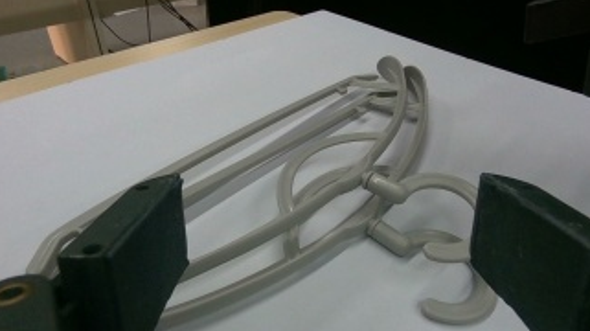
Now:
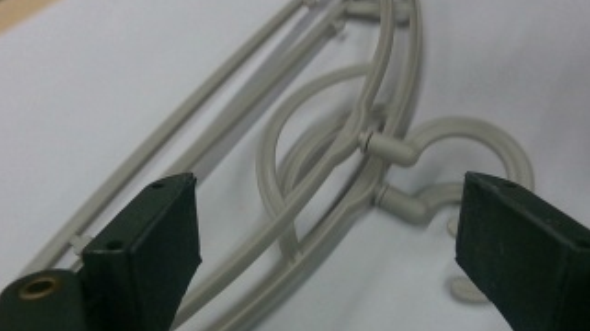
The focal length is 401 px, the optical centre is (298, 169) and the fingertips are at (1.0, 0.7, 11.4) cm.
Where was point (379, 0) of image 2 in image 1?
[396, 99]
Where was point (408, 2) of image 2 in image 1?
[419, 104]
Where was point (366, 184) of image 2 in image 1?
[363, 216]
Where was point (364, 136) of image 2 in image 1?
[366, 175]
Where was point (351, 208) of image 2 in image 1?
[349, 231]
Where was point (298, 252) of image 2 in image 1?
[298, 252]
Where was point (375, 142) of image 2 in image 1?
[374, 180]
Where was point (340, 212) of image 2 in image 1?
[338, 232]
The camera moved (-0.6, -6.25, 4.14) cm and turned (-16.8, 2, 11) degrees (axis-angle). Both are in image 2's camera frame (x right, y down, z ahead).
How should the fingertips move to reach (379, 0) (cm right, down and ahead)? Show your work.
Same point in image 1: (396, 99)
Lens distortion: small
Without the rotation = (396, 99) rotated by (16.8, -2, -11) degrees = (362, -50)
Parallax in y = -50 − 0 = -50 px
Pixels from centre = -50 − 169 = -219 px
Depth = (focal length × move down − pixels from centre × move ahead) / parallax = (401 × (-6.25) − (-219) × 4.14) / (-50) = (-2506.25 − (-906.66)) / (-50) = -1599.59 / (-50) = 32.0 cm
Right of the camera ≈ 6.6 cm
Down from the camera ≈ -13.6 cm
From the fingertips = (right, down, depth) − fingertips = (6.6, -13.6, 32.0) − (1.0, 0.7, 11.4) = (5.6, -14.3, 20.6) cm
Would closing now pinch that exact spot? no
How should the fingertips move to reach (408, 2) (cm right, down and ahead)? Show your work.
Same point in image 1: (419, 104)
Lens distortion: small
Without the rotation = (419, 104) rotated by (16.8, -2, -11) degrees = (388, -48)
Parallax in y = -48 − 2 = -50 px
Pixels from centre = -48 − 169 = -217 px
Depth = (focal length × move down − pixels from centre × move ahead) / parallax = (401 × (-6.25) − (-217) × 4.14) / (-50) = (-2506.25 − (-898.38)) / (-50) = -1607.87 / (-50) = 32.2 cm
Right of the camera ≈ 9.0 cm
Down from the camera ≈ -13.5 cm
From the fingertips = (right, down, depth) − fingertips = (9.0, -13.5, 32.2) − (1.0, 0.7, 11.4) = (8.0, -14.2, 20.8) cm
Would closing now pinch that exact spot? no
